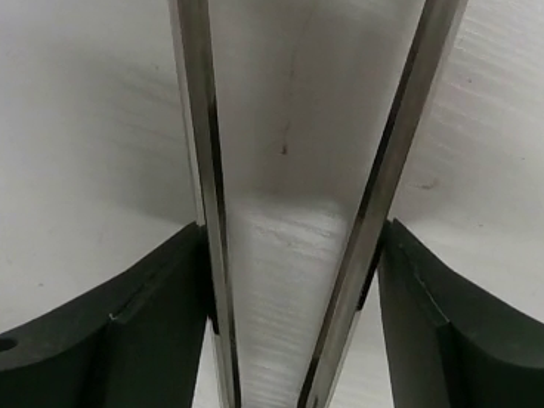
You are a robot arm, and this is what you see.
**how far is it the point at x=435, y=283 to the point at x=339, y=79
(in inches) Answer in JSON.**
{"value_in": 2.2}

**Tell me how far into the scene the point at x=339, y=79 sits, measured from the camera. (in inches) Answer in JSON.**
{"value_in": 5.2}

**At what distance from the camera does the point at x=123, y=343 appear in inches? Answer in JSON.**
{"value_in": 3.3}

